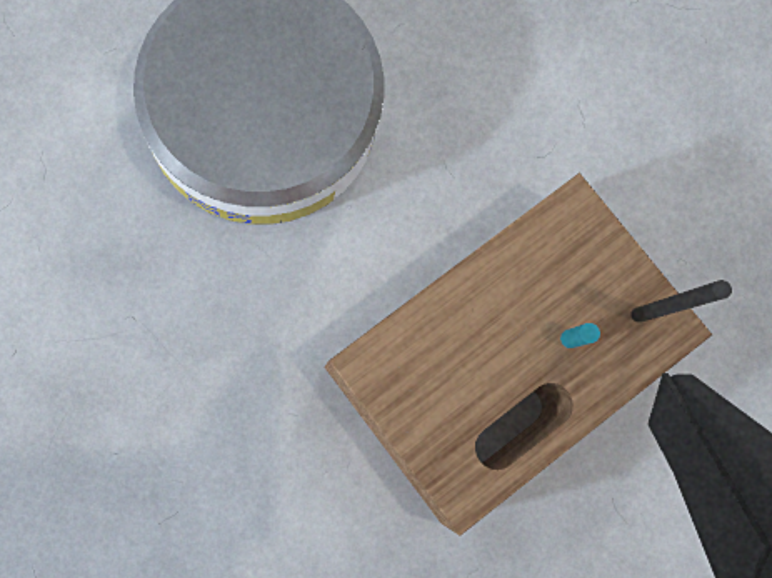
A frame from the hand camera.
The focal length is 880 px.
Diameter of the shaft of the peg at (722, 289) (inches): 0.2
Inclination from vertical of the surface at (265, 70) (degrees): 90
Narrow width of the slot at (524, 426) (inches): 0.5
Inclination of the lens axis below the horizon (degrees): 79
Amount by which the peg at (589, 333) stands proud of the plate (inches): 0.7
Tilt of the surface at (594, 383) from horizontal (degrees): 0
